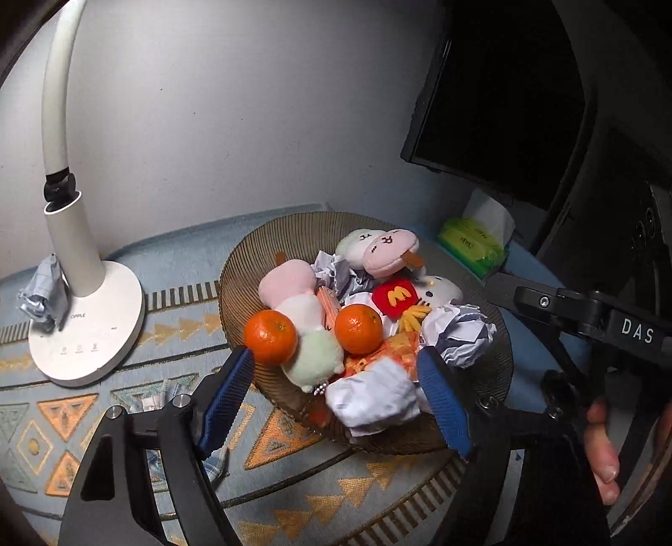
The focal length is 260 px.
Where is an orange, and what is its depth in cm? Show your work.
Position in the image: (358, 326)
Opposite edges: (358, 303), (358, 354)
Size in the image = 354 - 303 = 51 px
True size ≈ 3.8 cm
Depth = focal length * true size / size in the image = 260 * 3.8 / 51 = 19.4 cm
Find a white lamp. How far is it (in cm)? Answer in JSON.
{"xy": [117, 290], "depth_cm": 19.8}
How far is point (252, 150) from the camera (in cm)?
27.6
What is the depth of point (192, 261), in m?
0.284
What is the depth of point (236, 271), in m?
0.202
